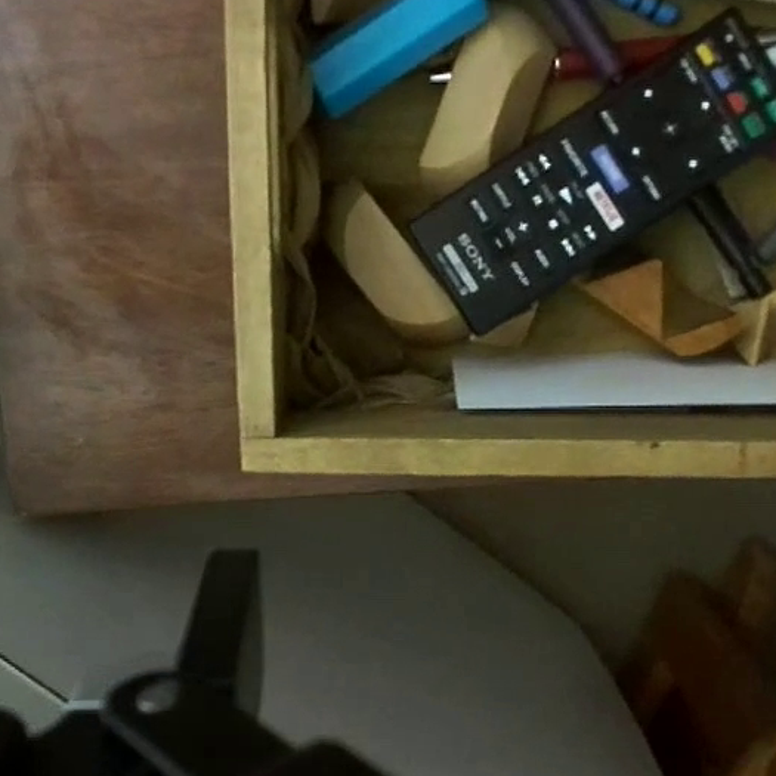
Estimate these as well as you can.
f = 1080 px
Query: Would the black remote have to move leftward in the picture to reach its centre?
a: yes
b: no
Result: a
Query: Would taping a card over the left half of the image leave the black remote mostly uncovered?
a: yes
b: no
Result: a
